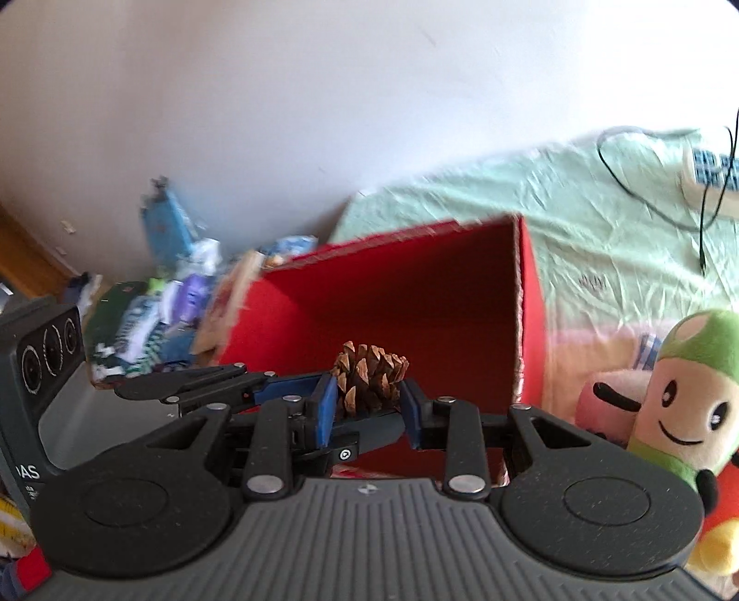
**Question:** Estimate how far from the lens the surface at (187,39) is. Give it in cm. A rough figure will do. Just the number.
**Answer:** 41

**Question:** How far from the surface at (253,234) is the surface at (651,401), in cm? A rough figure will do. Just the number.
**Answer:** 87

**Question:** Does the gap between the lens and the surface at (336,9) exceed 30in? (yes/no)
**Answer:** no

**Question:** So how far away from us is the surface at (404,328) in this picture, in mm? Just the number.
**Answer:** 384

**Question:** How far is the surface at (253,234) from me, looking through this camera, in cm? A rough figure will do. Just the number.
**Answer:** 84

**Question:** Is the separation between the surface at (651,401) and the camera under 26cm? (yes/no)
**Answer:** yes

